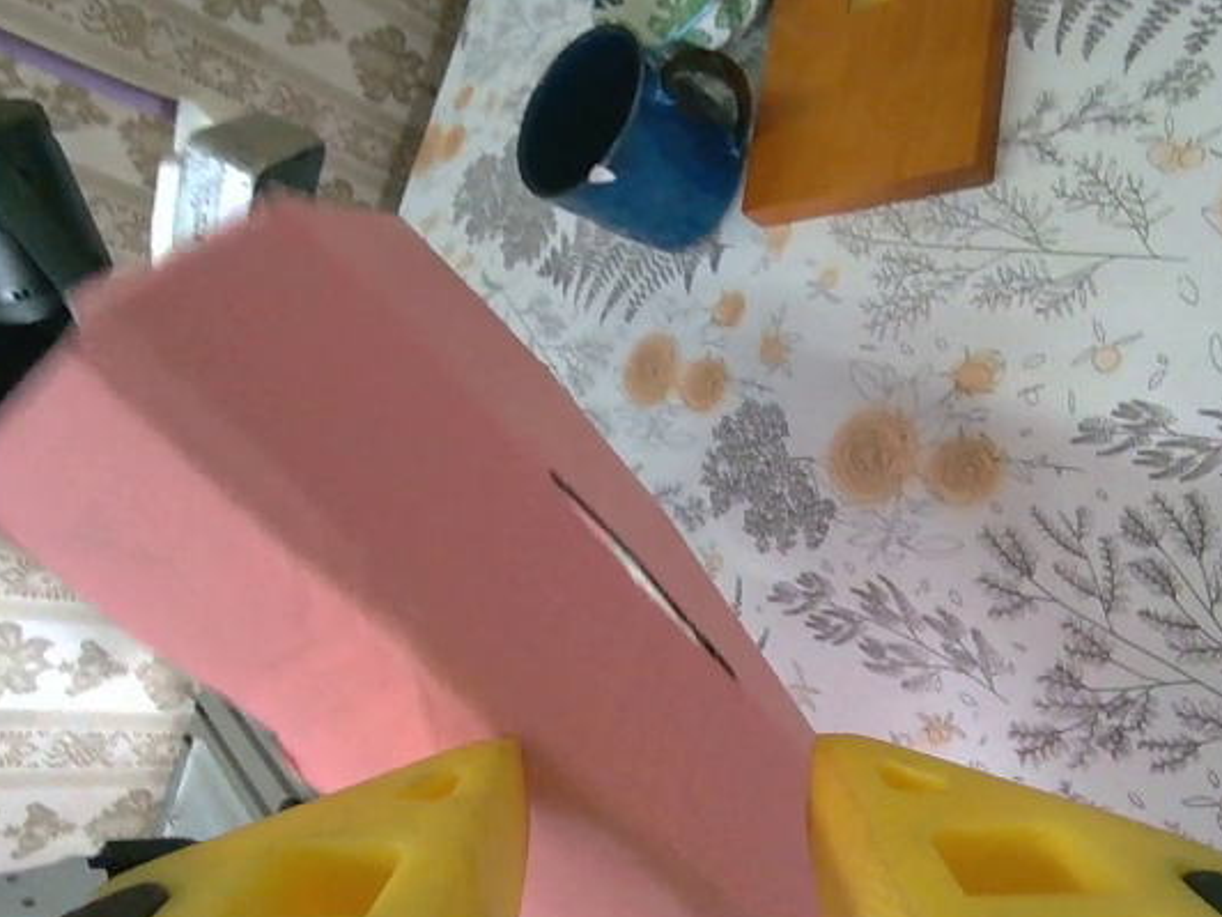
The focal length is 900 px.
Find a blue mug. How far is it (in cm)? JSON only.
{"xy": [628, 139], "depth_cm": 40.6}
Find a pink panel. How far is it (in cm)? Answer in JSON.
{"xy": [398, 483], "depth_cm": 10.6}
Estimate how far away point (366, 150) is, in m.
0.791
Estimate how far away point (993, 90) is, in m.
0.364
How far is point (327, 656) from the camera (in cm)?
9.7
